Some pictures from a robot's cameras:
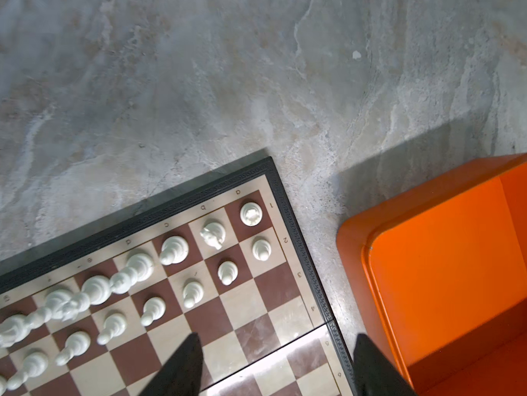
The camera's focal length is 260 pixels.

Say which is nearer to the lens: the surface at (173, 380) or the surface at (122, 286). the surface at (173, 380)
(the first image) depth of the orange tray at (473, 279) approximately 25.5 centimeters
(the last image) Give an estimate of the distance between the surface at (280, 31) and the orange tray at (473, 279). approximately 29.5 centimeters
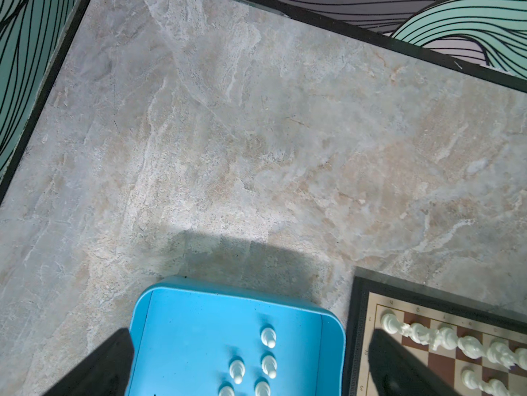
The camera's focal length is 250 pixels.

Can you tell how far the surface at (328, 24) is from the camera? approximately 36.1 centimeters
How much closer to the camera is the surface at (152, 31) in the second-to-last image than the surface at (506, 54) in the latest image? 16.4 centimeters
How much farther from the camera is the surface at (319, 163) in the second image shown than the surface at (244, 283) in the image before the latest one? 8.8 centimeters
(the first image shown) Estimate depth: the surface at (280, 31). approximately 23.0 centimeters
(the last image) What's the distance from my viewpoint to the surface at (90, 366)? approximately 7.0 centimeters
